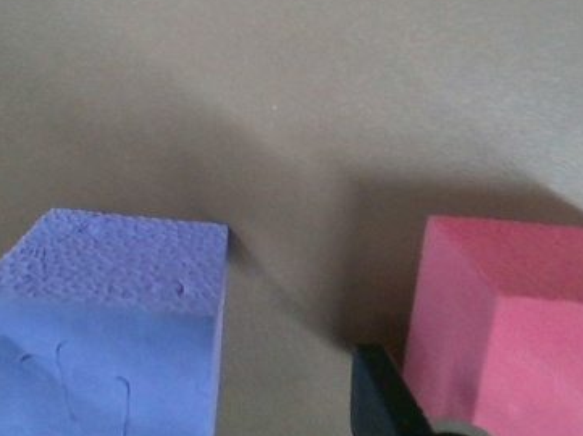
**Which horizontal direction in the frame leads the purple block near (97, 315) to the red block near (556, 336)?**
right

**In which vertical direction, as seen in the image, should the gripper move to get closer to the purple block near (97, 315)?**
up

